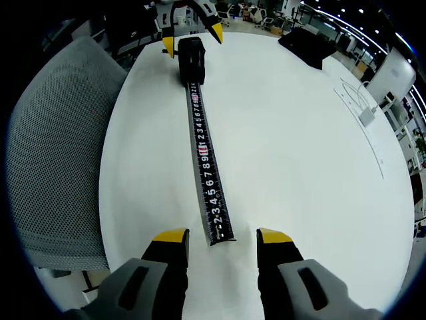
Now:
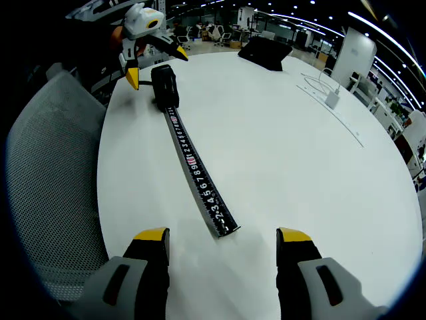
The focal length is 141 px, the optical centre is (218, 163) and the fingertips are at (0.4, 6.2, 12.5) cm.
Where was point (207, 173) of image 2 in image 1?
[216, 170]
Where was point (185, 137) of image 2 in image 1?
[202, 120]
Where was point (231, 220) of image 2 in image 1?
[229, 228]
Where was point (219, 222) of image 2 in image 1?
[215, 228]
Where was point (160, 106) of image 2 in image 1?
[183, 80]
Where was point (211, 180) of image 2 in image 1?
[219, 178]
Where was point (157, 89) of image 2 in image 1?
[182, 61]
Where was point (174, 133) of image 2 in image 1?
[192, 113]
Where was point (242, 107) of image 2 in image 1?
[273, 100]
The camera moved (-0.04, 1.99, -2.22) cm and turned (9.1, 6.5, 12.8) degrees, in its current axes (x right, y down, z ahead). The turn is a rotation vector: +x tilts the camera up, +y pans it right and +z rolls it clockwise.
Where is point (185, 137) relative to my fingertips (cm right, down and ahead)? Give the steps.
In image 1: (202, 120)
Lens distortion: small
Corrected for the turn = (202, 120) rotated by (-9.1, -6.5, -12.8) degrees = (180, 149)
Disparity in y = 149 - 137 = 12 px
Pixels from centre = 149 - 163 = -14 px
Depth = (focal length * move down - pixels from centre * move ahead) / disparity = (141 * 1.99 - (-14) * (-2.22)) / 12 = (280.59 - 31.08) / 12 = 249.51 / 12 = 20.8 cm
Right of the camera ≈ -5.0 cm
Down from the camera ≈ -4.1 cm
Offset = (right, down, depth) - fingertips = (-5.0, -4.1, 20.8) - (0.4, 6.2, 12.5) = (-5.4, -10.3, 8.3) cm
Would the fingertips close on that exact spot? no
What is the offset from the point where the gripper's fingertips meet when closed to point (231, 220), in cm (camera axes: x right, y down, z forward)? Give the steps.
In image 1: (229, 228)
Lens distortion: small
Corrected for the turn = (229, 228) rotated by (-9.1, -6.5, -12.8) degrees = (231, 254)
Disparity in y = 254 - 220 = 34 px
Pixels from centre = 254 - 163 = 91 px
Depth = (focal length * move down - pixels from centre * move ahead) / disparity = (141 * 1.99 - 91 * (-2.22)) / 34 = (280.59 - (-202.02)) / 34 = 482.61 / 34 = 14.2 cm
Right of the camera ≈ 1.5 cm
Down from the camera ≈ 6.0 cm
Offset = (right, down, depth) - fingertips = (1.5, 6.0, 14.2) - (0.4, 6.2, 12.5) = (1.1, -0.2, 1.7) cm
Would the fingertips close on that exact spot? no
